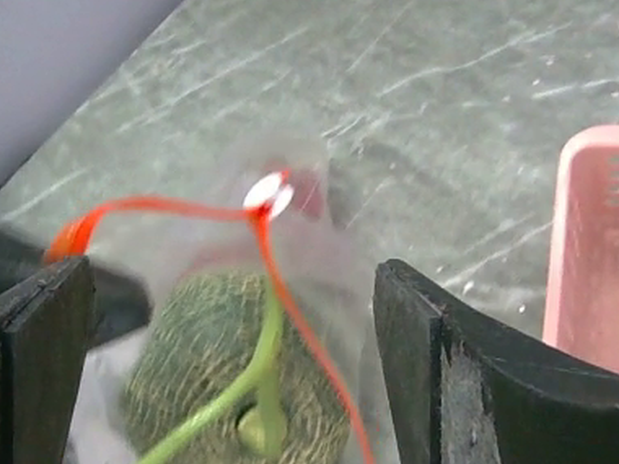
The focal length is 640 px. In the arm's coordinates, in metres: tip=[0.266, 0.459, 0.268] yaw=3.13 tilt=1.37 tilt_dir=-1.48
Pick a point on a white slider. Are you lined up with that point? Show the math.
White slider: pixel (266, 194)
Where the gripper would land, going straight down: (459, 406)
Gap right in the picture ~ -0.026 m
Gap up in the picture ~ 0.052 m
Picture right, in the arm's axes = (cos(yaw), sin(yaw)) = (cos(3.13), sin(3.13)) = (-1.000, 0.012)
Picture up, in the arm's axes = (-sin(yaw), cos(yaw)) = (-0.012, -1.000)
Move = gap right * picture right + gap up * picture up = -0.026 * (-1.000, 0.012) + 0.052 * (-0.012, -1.000) = (0.025, -0.052) m
Target = tip + move = (0.266, 0.459) + (0.025, -0.052) = (0.291, 0.407) m
Length of the move = sqrt(0.025**2 + (-0.052)**2) = 0.058 m
Lined up (within 0.02 m)? 0.058 >= 0.02, so no
